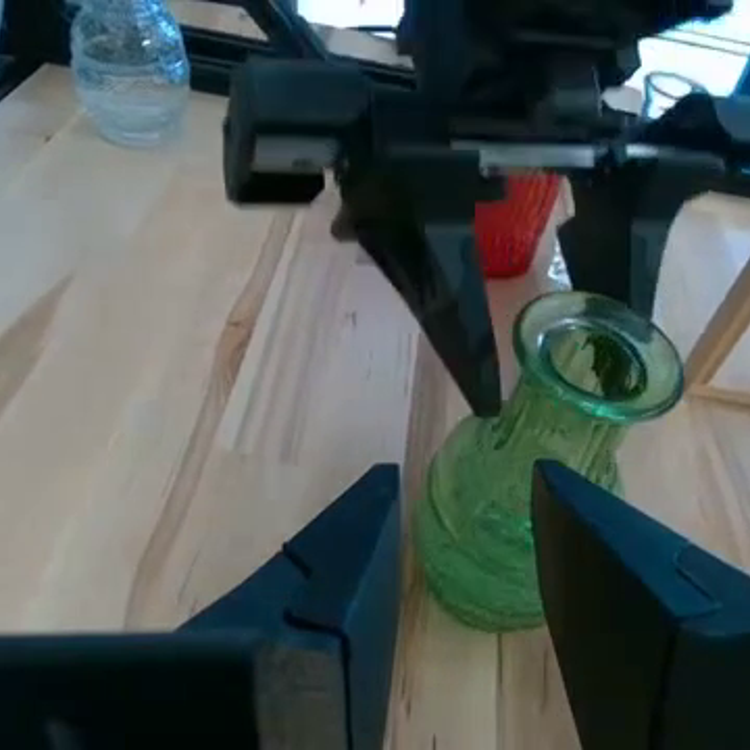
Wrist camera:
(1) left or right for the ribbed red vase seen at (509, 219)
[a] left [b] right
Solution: b
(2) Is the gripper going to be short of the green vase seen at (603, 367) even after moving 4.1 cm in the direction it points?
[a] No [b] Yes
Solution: b
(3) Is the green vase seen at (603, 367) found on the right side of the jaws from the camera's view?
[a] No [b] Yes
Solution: b
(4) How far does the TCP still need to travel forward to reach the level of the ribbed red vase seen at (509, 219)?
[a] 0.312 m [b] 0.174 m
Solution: a
